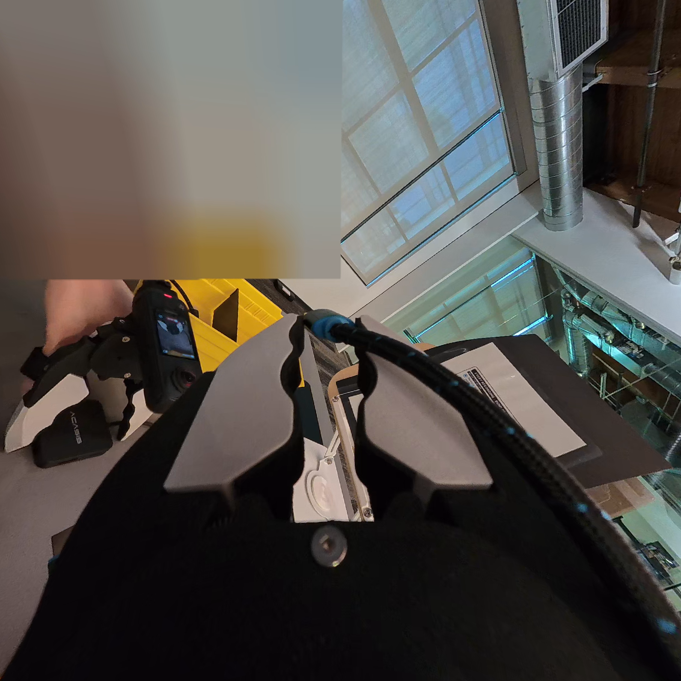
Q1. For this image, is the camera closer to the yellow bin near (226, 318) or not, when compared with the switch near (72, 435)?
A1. No.

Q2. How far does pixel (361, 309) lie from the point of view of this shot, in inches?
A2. 157.3 inches.

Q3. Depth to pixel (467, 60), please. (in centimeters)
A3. 256.5 centimeters.

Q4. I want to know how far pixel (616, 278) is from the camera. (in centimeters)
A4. 258.5 centimeters.

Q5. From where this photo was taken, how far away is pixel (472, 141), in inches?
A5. 119.6 inches.

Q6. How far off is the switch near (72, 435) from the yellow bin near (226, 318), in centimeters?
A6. 31.8 centimeters.

